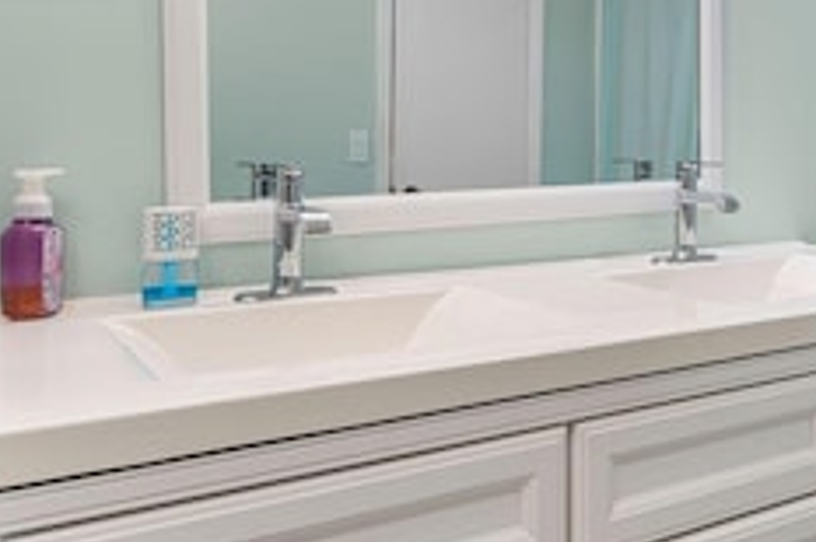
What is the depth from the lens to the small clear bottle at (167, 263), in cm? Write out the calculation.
Edge pixels: (171, 206), (170, 307)
Real span across the view ≈ 13.9 cm
Apparent span = sqrt((171 - 170)^2 + (307 - 206)^2) = 101 px
Focal length ≈ 890 px
Distance from the camera = focal length * real span / apparent span = 890 * 13.9 / 101 = 122.5 cm
